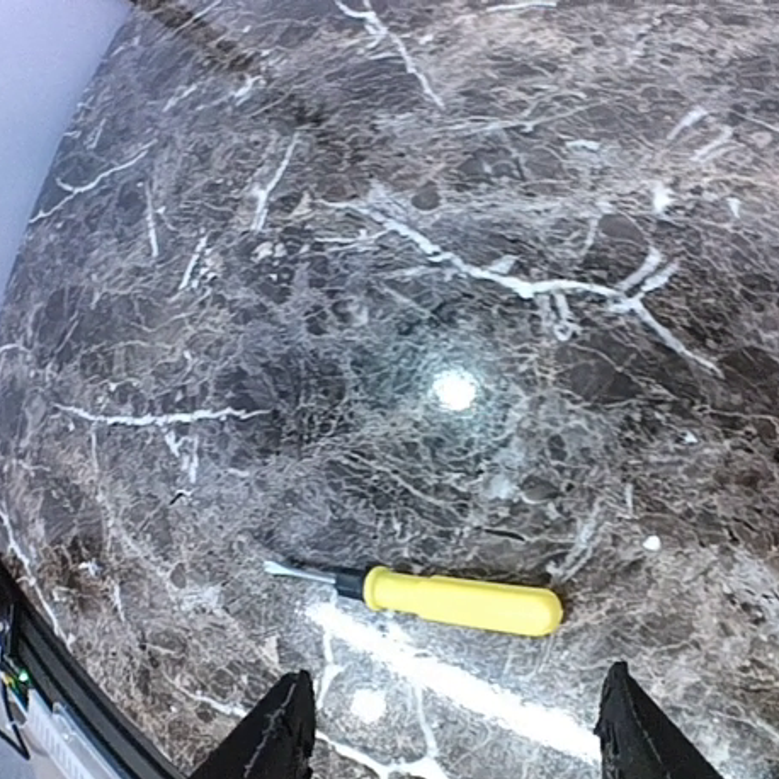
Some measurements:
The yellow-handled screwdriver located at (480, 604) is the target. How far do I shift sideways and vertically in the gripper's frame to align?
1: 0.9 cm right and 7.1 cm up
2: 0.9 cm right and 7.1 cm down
2

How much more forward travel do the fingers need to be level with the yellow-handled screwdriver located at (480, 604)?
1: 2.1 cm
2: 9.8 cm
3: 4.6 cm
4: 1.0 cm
2

